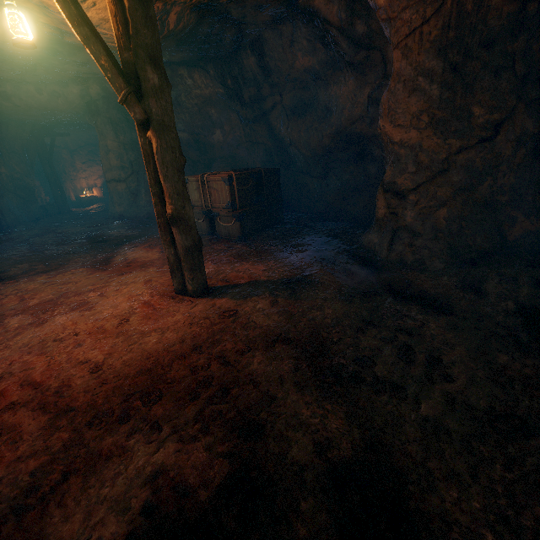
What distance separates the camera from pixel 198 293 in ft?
14.5

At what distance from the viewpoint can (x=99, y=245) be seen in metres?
8.16

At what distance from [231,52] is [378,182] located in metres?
6.05

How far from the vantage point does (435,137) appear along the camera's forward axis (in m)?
4.43

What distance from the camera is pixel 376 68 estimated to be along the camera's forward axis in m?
6.07

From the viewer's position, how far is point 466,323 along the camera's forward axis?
3234 mm

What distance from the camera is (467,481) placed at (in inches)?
69.4

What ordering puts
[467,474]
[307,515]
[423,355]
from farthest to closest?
1. [423,355]
2. [467,474]
3. [307,515]

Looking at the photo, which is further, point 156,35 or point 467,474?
point 156,35

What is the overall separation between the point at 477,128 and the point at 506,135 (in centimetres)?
48

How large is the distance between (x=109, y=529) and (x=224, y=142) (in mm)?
12028

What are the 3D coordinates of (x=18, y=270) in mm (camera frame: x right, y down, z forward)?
(-5749, 10, 6184)

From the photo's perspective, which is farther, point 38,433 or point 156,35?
point 156,35

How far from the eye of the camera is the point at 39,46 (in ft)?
23.3

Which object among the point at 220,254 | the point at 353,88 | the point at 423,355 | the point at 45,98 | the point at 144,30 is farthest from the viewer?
the point at 45,98

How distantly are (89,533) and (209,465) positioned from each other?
735 mm

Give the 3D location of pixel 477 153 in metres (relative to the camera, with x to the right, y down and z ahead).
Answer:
(3.42, -1.91, 4.45)

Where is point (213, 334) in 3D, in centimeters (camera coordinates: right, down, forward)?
(-71, 81, 341)

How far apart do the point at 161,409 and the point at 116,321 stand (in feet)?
6.20

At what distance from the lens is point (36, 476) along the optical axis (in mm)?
1987

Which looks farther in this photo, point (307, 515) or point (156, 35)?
point (156, 35)

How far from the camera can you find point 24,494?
1.90 meters

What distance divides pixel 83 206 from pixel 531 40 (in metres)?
22.8
